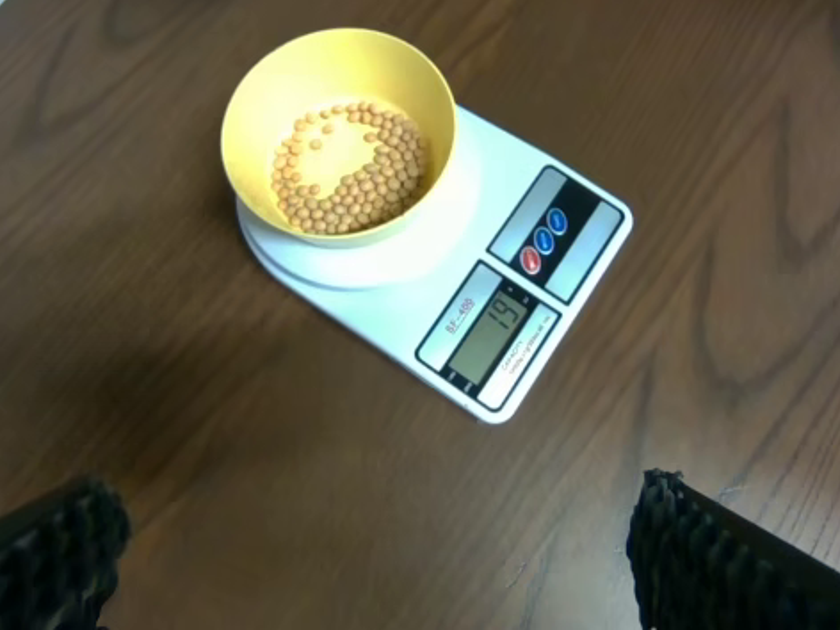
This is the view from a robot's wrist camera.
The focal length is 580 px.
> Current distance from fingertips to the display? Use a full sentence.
The distance separating the display from the fingertips is 23.6 cm.
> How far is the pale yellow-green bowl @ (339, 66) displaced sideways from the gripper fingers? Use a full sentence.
Compared with the fingertips, the pale yellow-green bowl sits off to the side by 2.4 cm left.
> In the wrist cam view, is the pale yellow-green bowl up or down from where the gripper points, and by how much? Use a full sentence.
The up/down offset of the pale yellow-green bowl from the tool axis, in the gripper's frame, is 5.3 cm up.
